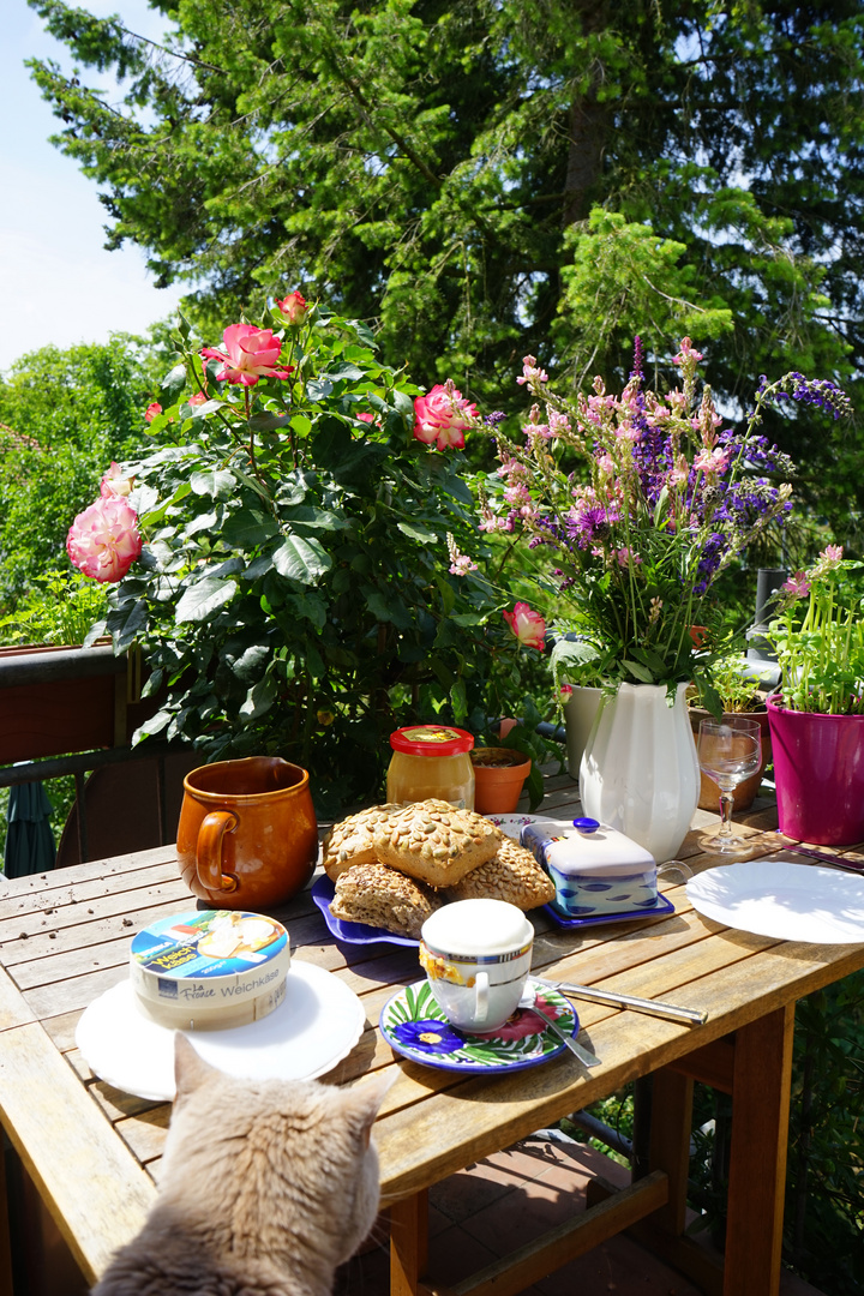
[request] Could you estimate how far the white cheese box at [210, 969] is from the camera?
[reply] ~35.8 inches
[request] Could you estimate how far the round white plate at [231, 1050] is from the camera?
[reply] ~34.9 inches
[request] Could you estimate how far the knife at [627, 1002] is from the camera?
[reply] ~38.8 inches
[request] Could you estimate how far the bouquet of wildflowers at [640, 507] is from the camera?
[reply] ~50.0 inches
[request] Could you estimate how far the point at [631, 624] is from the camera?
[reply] ~51.0 inches
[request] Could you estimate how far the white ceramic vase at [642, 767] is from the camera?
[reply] ~50.2 inches
